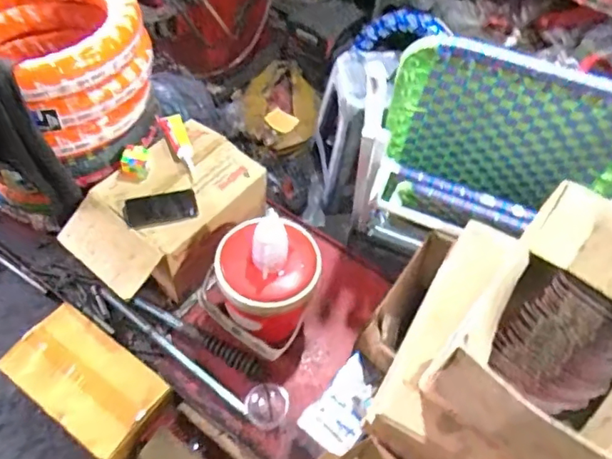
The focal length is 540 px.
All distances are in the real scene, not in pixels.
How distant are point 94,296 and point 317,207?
2.508 ft

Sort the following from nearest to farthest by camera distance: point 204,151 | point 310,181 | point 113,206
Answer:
point 113,206 → point 204,151 → point 310,181

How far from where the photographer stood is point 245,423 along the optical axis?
125.2 centimetres

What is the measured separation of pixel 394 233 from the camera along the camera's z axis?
159.6 cm

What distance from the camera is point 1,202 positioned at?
1.381m

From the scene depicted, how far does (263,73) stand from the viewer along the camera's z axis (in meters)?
2.155

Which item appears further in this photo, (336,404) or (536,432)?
(336,404)

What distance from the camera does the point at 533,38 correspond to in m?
1.822

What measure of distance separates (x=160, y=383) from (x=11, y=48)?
94.1 centimetres

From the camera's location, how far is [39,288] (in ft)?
5.199

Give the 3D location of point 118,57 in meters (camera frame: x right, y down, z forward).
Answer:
(-0.408, -0.374, 1.161)

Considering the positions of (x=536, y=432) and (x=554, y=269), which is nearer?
(x=536, y=432)

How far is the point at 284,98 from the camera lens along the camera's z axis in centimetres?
214.0

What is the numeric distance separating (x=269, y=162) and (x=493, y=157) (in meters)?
0.979

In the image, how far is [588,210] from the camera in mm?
860

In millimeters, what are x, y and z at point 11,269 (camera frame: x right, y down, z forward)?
(-890, 119, 1614)

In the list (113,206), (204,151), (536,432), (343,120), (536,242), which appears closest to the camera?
(536,432)

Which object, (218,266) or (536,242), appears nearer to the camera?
(536,242)

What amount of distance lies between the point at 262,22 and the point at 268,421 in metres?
1.487

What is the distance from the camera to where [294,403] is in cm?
132.8

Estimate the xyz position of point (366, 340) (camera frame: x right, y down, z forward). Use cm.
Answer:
(13.5, 24.6, 118.9)

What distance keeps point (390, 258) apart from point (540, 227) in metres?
0.805

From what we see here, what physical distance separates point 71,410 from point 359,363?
26.24 inches
